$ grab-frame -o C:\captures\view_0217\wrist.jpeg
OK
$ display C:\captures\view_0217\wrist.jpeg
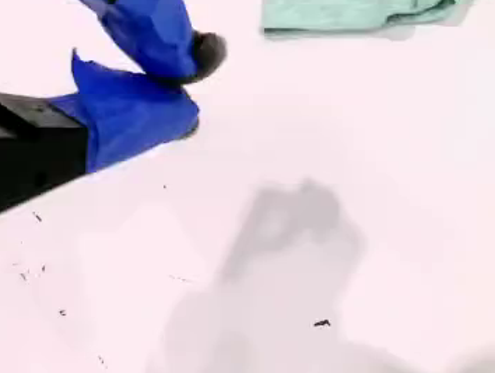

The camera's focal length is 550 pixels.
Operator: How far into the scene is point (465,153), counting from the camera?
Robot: About 5.7 inches
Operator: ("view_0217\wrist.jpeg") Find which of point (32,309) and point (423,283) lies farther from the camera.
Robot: Point (32,309)
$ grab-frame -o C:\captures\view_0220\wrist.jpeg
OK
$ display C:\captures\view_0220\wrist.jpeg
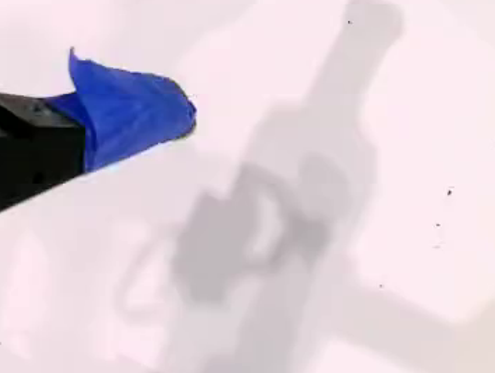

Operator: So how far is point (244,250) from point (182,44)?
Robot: About 2.9 inches
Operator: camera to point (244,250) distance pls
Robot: About 7.4 inches
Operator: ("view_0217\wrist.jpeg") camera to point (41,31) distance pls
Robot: About 8.4 inches
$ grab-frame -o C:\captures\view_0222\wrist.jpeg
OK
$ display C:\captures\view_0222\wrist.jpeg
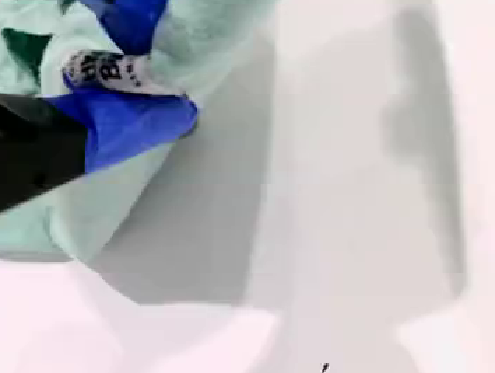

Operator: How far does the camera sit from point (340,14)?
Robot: About 8.1 inches
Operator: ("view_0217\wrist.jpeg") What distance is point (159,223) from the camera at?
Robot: About 7.6 inches
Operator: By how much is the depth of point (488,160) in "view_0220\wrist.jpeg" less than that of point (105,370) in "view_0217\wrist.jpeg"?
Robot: 2.1 inches
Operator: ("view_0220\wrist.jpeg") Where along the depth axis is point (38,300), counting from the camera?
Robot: About 9.1 inches
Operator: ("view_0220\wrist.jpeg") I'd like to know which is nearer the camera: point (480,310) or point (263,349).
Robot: Point (480,310)
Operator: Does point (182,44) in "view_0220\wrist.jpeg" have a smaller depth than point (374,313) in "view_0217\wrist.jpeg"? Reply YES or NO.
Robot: NO
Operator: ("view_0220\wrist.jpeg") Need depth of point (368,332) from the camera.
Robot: About 6.7 inches
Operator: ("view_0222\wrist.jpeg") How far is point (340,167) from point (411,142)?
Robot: About 1.0 inches
